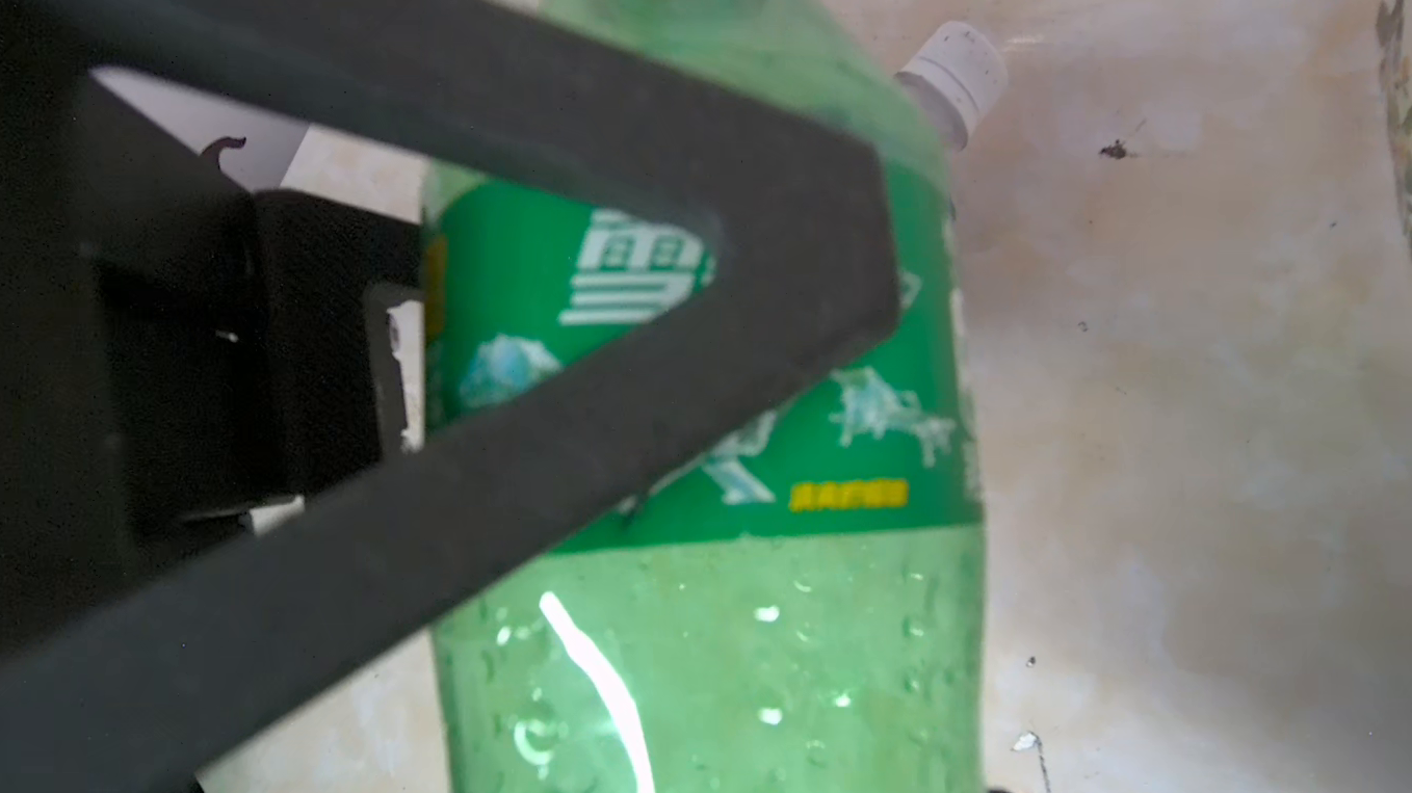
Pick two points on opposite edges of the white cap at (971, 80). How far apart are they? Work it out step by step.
Physical span ≈ 2.8 cm
Edges: (929, 41), (996, 103)
Span in pixels = √((996 - 929)² + (103 - 41)²) = 91 px
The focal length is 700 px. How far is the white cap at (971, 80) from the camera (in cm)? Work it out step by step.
Depth = focal length × physical span / span in pixels = 700 × 2.8 / 91 = 21.5 cm
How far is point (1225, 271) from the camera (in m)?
0.209
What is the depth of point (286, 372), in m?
0.105
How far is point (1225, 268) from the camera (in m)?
0.210
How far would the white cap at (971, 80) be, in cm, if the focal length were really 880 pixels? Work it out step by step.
Depth = focal length × physical span / span in pixels = 880 × 2.8 / 91 = 27.1 cm
